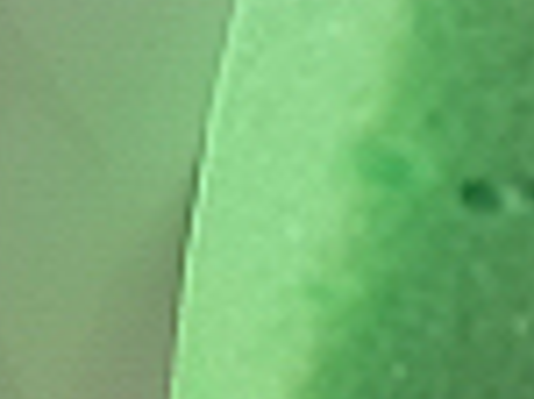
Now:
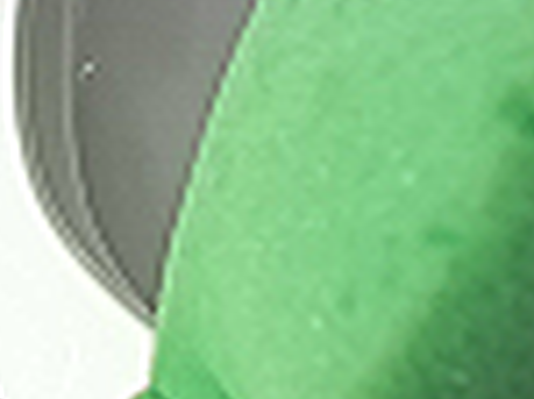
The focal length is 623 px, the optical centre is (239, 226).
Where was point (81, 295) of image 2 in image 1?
out of view
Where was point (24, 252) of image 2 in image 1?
out of view
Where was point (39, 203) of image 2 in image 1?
out of view
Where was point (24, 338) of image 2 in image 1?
out of view
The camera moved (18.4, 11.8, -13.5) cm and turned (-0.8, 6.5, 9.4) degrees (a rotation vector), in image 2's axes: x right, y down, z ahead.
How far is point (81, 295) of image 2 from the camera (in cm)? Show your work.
In image 1: out of view, so can't triangulate
Depth: about 24.8 cm
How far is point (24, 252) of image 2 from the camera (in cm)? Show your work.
In image 1: out of view, so can't triangulate
Depth: about 27.3 cm
